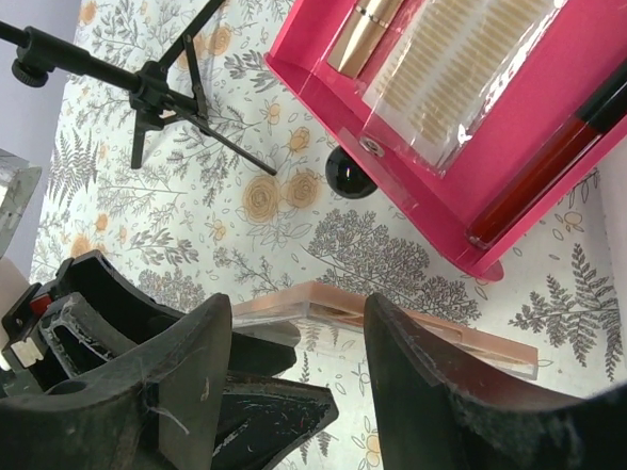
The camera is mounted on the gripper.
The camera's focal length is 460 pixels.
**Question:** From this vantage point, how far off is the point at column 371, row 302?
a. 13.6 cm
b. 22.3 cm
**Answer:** a.

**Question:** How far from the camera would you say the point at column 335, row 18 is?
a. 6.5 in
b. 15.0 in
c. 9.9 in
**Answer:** c.

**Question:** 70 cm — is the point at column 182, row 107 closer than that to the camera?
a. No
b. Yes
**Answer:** b.

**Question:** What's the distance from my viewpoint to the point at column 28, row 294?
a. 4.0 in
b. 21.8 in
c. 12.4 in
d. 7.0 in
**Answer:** d.

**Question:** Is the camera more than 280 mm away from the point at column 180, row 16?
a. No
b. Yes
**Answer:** b.

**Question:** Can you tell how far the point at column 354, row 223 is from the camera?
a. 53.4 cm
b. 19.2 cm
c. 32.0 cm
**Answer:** c.

